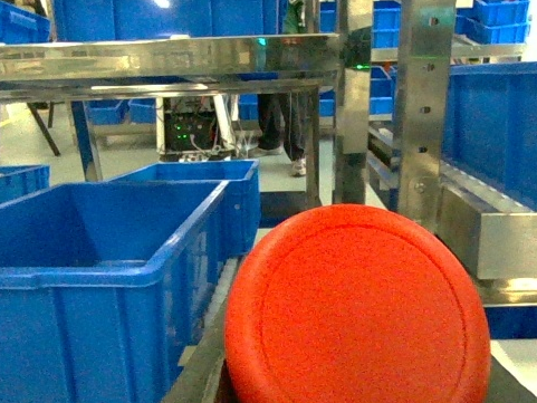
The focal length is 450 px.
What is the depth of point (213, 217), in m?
0.800
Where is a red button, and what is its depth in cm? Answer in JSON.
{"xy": [356, 323], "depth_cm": 6.5}
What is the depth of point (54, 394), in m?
0.469
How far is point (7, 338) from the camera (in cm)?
45.2
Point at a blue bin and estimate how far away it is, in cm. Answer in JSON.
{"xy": [59, 286], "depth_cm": 42.6}
